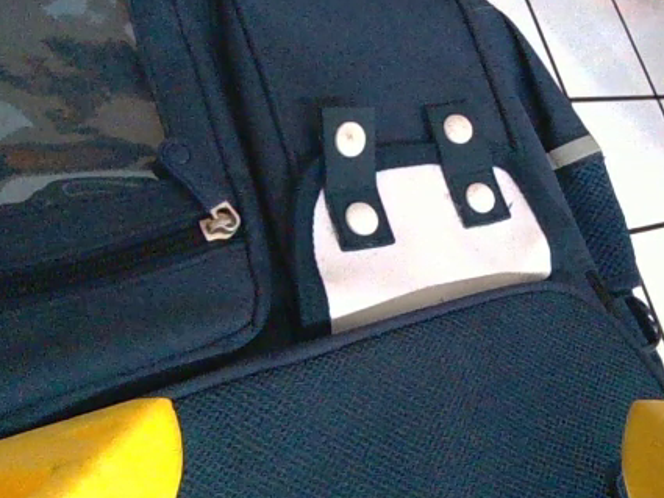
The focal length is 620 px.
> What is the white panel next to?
The white panel is next to the dark mesh section, just above it in the view.
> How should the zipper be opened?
Hold the fabric steady and pull the slider gently along the zipper track so it doesn't snag.
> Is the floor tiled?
Yes, it is.
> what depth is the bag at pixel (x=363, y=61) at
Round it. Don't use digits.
ten inches
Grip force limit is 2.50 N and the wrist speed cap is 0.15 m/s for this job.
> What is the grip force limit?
2.50 N
